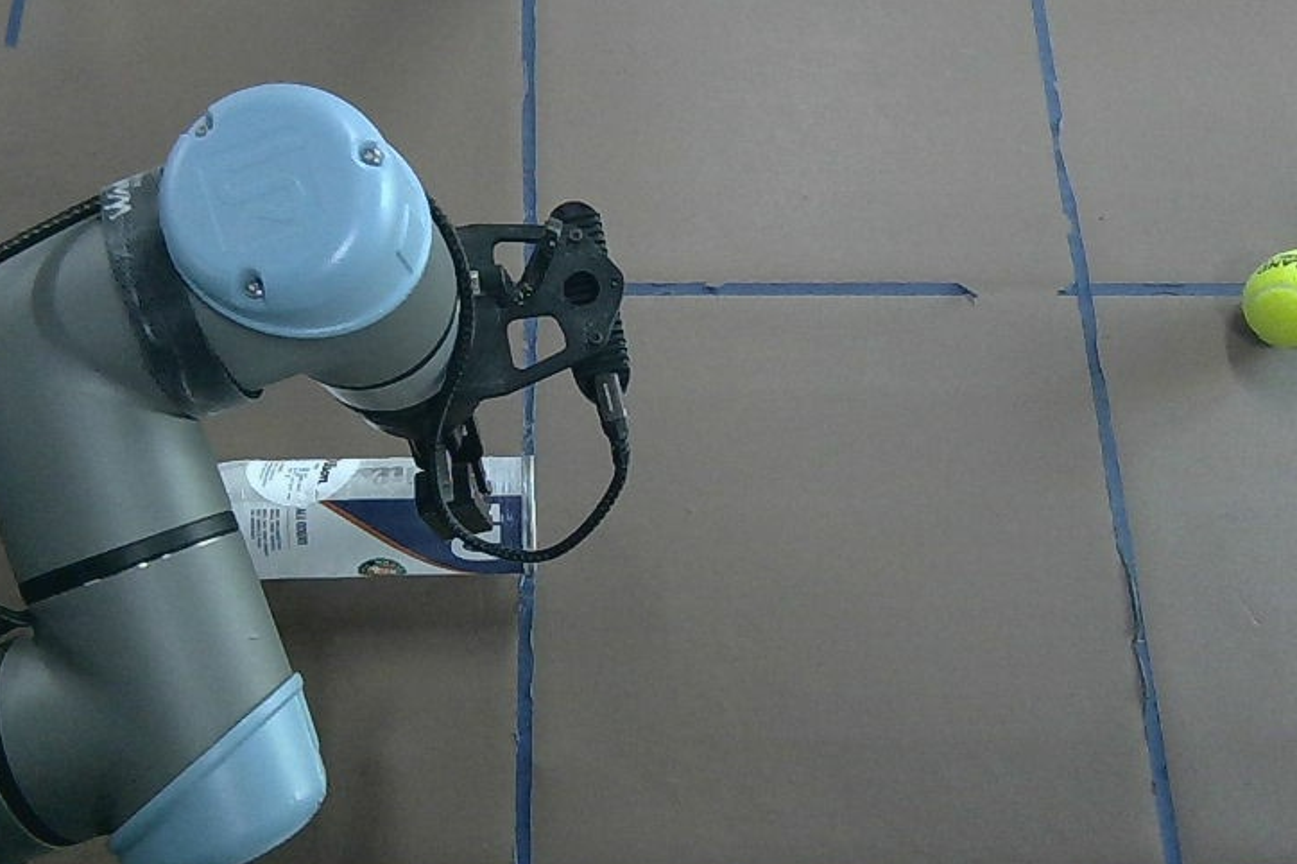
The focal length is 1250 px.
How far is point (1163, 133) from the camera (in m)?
0.95
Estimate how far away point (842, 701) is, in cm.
79.4
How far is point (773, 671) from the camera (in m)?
0.80
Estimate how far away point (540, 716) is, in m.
0.79
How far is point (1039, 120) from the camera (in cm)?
94.8
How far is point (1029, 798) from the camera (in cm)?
77.7
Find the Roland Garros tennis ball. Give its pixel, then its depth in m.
(1294, 298), 0.837 m
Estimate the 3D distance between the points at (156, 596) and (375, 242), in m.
0.13
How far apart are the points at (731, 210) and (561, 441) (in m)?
0.22
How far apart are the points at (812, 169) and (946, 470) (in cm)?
24.9
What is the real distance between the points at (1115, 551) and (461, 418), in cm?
49.6
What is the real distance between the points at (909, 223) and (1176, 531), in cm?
28.3
